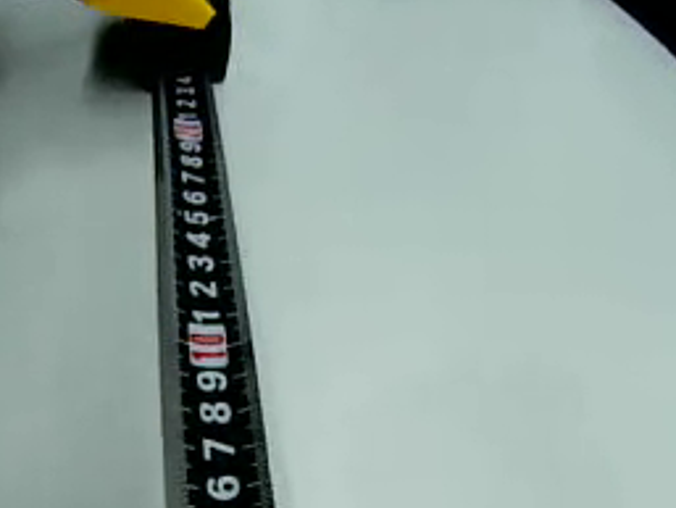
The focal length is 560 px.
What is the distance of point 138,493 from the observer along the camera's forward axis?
0.129 m

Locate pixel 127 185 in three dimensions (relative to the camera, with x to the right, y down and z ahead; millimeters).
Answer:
(-77, -29, 201)

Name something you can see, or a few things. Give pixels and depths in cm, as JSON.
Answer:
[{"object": "blade", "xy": [214, 425], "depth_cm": 12.4}]

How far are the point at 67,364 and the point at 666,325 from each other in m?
0.216

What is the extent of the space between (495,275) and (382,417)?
70 mm

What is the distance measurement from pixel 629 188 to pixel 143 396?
0.230 m

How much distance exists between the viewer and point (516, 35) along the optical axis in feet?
1.061

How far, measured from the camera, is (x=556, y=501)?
0.143 m

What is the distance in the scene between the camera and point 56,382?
14.6 cm

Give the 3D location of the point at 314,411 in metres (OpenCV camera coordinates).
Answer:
(-0.006, 0.044, 0.150)

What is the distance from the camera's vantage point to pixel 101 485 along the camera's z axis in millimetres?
129

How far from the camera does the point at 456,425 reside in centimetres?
15.3

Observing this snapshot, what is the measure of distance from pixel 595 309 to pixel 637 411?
4.0 centimetres

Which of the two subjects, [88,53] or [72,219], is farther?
[88,53]

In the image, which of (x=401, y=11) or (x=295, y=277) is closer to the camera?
(x=295, y=277)

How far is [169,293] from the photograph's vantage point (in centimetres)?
15.6

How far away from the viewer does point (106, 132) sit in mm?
222

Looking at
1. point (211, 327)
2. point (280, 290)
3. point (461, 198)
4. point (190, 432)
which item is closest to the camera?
point (190, 432)
